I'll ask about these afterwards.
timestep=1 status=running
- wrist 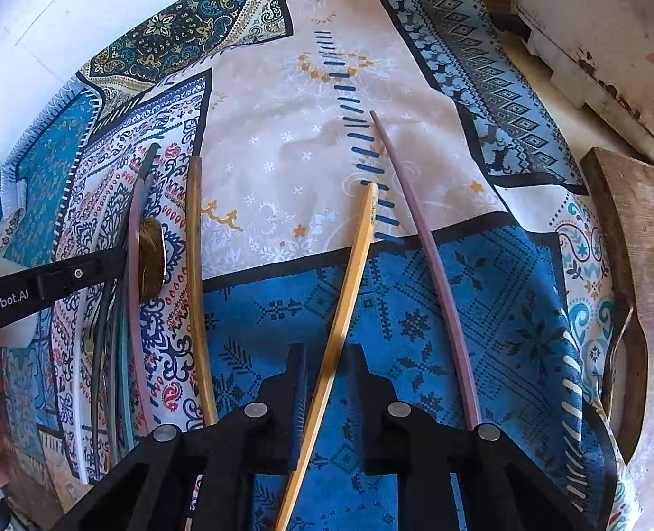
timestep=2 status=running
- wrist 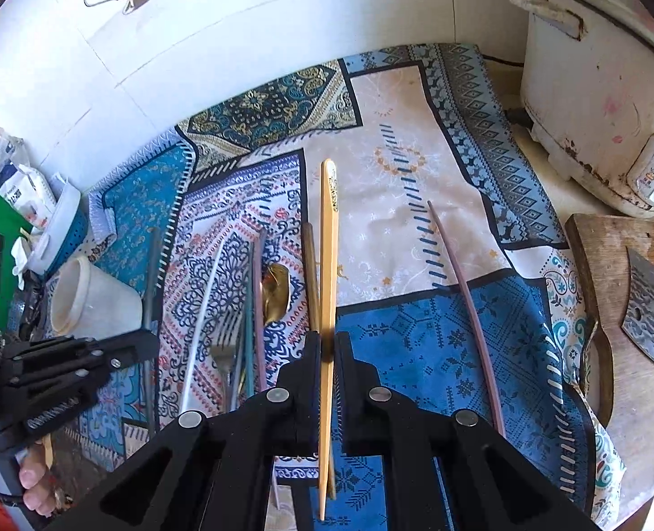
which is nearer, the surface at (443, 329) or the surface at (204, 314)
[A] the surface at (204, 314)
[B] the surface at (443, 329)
B

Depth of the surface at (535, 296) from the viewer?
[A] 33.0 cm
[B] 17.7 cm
B

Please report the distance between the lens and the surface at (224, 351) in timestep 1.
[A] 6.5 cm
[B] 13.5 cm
B

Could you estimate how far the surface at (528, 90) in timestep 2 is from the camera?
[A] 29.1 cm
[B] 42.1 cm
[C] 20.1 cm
C

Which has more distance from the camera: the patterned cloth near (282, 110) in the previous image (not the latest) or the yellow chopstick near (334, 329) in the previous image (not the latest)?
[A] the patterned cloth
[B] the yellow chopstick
A

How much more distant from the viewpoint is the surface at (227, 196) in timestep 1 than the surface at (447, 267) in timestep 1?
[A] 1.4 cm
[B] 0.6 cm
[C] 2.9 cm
C

